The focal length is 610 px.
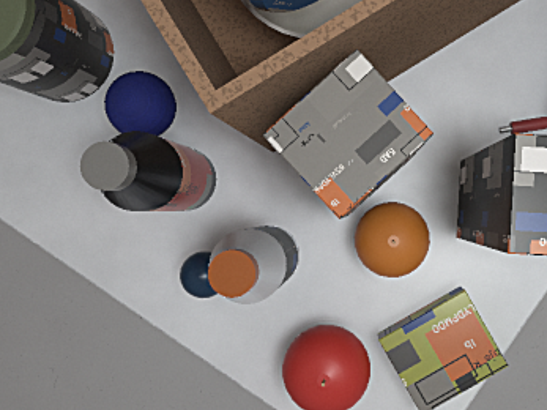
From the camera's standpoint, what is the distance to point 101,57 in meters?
0.539

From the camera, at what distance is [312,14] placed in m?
0.500

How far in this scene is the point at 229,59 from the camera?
1.800 feet

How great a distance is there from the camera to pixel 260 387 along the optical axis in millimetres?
546

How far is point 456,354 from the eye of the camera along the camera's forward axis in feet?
1.616

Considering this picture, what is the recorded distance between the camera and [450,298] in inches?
19.46

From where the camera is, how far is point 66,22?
0.477 m

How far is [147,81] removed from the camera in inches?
20.17

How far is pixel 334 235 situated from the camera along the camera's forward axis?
53.7 centimetres
